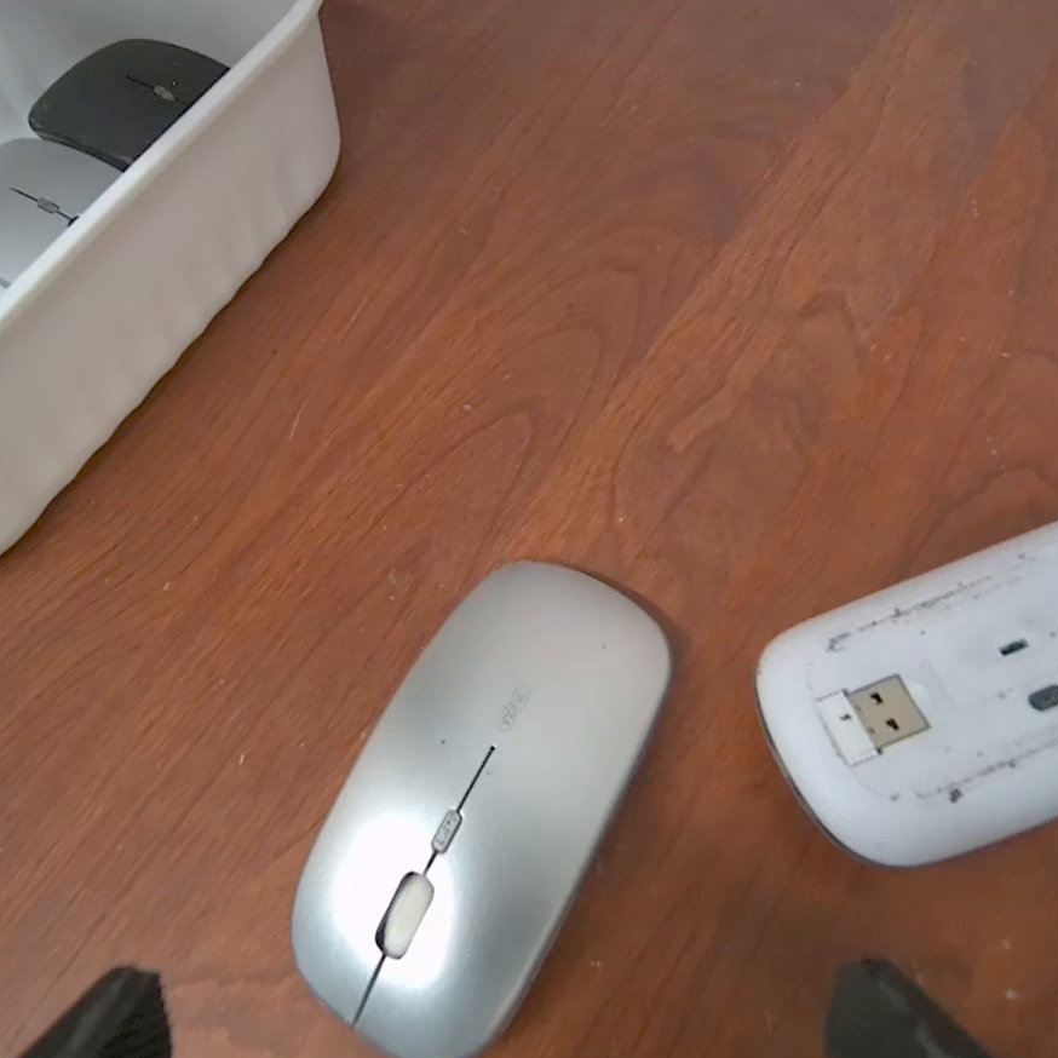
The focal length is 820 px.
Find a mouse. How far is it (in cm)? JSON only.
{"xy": [481, 795], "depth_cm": 17.8}
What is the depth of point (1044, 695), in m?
0.17
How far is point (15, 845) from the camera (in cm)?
20.5
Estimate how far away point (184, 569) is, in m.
0.23
